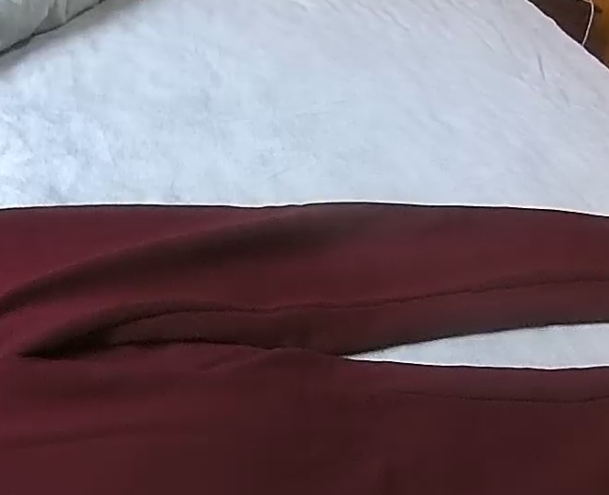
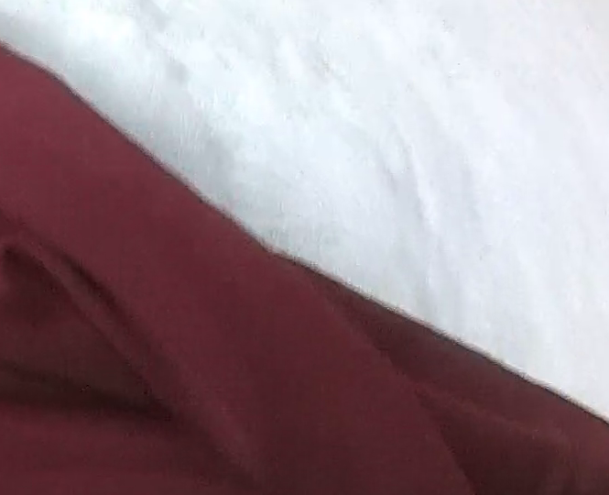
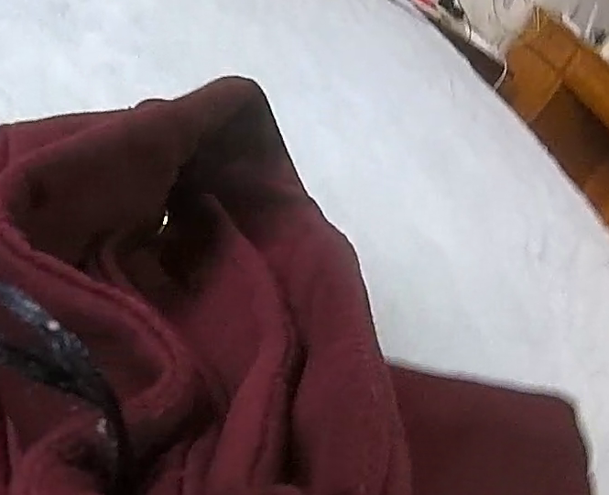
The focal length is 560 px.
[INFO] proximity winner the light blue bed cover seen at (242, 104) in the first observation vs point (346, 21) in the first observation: The light blue bed cover seen at (242, 104) in the first observation
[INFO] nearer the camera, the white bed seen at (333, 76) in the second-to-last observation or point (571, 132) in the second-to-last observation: The white bed seen at (333, 76) in the second-to-last observation
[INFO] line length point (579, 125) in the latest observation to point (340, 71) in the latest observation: 70.8 inches
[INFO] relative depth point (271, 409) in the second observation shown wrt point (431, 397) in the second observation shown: -1.7 inches
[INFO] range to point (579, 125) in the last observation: 81.6 inches
